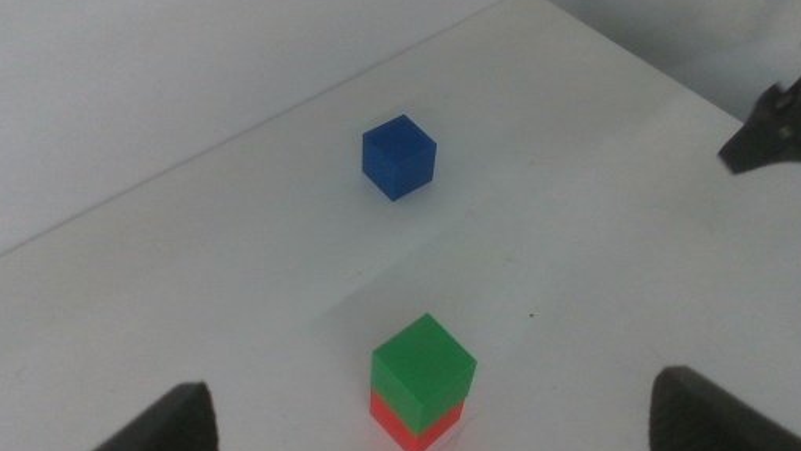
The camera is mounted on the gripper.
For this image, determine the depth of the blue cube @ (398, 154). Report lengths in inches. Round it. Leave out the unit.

27

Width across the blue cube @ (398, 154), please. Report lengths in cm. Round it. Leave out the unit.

8

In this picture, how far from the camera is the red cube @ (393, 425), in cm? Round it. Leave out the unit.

53

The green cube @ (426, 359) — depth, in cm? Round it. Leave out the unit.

48

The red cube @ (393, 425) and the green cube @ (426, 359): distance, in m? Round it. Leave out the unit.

0.08

